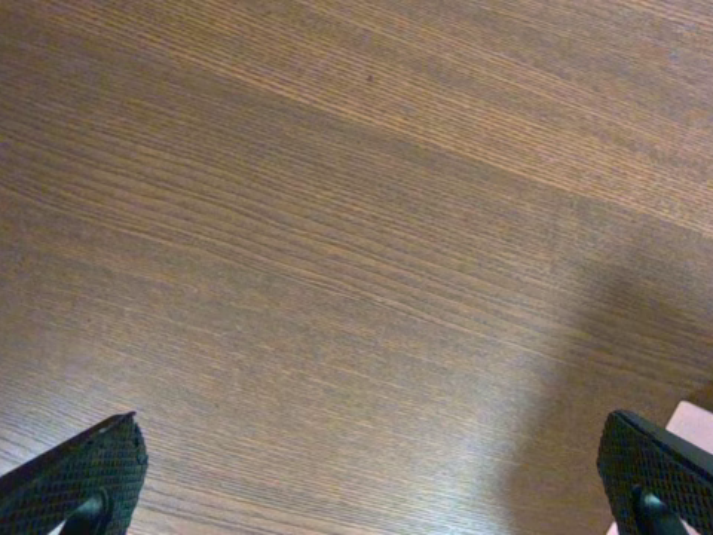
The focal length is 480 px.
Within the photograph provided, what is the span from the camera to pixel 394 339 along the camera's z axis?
11.85 inches

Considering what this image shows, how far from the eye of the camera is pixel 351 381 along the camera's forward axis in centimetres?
30.2

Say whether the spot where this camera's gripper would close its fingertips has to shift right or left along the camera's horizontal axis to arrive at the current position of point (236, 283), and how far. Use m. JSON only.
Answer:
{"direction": "left", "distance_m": 0.076}

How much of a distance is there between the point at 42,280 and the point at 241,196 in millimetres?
131

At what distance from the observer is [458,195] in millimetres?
297

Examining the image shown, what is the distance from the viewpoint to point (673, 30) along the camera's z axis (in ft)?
0.962

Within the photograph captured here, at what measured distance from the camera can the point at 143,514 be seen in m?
0.305

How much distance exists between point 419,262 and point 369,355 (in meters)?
0.066

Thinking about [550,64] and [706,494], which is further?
[550,64]

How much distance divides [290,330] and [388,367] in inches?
2.57

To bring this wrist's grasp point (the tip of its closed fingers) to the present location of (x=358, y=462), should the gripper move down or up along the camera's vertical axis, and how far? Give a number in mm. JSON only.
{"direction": "down", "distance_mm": 90}

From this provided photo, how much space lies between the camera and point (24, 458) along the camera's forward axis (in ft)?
0.994

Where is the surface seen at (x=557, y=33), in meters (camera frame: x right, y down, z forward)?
(0.125, -0.145, 0.293)

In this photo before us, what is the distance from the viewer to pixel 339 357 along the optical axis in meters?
0.301

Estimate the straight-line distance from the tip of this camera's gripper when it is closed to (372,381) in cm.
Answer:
21.1

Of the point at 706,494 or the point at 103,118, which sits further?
the point at 103,118

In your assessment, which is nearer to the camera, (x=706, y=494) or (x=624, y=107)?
(x=706, y=494)

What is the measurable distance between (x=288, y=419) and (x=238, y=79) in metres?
0.211

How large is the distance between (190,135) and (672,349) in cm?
33.3

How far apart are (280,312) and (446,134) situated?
0.493 ft

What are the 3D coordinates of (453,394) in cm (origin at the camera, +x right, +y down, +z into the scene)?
(6.2, 8.0, 30.3)

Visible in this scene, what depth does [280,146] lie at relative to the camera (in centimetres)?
29.5

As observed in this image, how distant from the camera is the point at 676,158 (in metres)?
0.297

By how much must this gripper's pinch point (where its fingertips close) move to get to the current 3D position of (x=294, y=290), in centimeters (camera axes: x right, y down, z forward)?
(-4.1, -2.0, 20.4)

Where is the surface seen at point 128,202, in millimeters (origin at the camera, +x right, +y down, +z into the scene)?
(-138, -39, 297)
